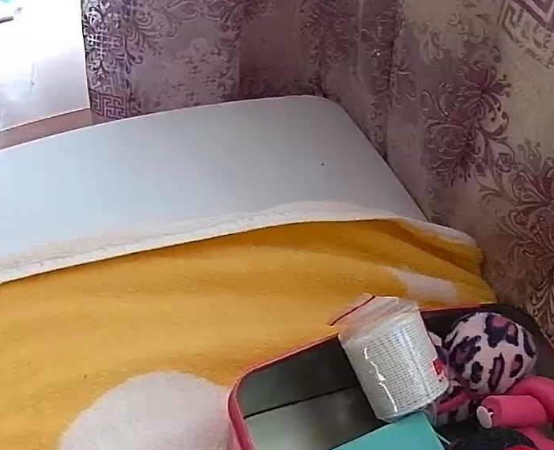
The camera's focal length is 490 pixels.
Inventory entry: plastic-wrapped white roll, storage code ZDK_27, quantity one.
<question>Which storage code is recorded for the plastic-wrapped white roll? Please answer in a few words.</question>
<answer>ZDK_27</answer>
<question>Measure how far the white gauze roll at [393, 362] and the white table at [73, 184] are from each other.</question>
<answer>Approx. 30.3 centimetres</answer>
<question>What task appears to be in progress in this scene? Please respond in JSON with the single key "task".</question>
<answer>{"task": "packing or unpacking small items in an open case"}</answer>
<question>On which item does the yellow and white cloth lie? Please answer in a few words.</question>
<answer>On the white table</answer>
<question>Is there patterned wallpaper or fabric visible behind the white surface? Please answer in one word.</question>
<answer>Yes</answer>
